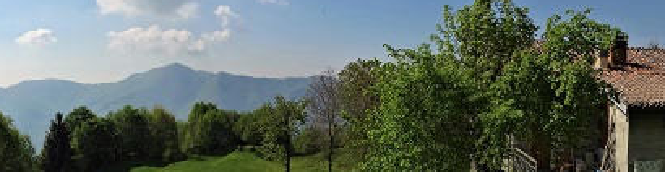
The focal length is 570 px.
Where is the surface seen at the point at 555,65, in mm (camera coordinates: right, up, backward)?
(5691, 518, -14297)

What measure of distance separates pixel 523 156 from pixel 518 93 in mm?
8462

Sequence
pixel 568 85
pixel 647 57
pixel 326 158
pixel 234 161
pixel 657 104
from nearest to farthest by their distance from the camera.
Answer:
pixel 568 85 < pixel 657 104 < pixel 647 57 < pixel 326 158 < pixel 234 161

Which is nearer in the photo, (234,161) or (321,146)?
(321,146)

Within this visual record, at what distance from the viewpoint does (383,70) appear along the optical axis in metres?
16.0

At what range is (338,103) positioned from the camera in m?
43.1

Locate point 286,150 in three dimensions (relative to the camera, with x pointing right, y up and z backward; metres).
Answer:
(-3.69, -5.16, -45.75)

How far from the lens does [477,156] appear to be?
49.0ft

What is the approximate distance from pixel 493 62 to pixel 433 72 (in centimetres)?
229

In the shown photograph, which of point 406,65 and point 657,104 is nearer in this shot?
point 406,65

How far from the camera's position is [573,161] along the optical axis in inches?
923

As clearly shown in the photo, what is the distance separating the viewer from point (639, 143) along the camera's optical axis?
67.9ft

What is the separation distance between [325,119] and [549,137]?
29.6 meters

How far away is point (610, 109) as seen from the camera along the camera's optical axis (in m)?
22.1

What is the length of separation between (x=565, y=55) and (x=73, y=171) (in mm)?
78136

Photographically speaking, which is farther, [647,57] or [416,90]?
[647,57]

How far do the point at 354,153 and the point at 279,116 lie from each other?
7058 millimetres

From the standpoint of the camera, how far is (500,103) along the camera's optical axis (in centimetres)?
1396

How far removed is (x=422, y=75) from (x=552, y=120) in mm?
3384

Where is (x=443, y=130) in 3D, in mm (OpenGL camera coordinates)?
(2959, -1184, -14968)

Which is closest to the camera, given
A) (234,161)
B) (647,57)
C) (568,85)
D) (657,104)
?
(568,85)

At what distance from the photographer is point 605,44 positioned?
1498cm

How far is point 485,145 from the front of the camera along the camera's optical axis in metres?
14.6
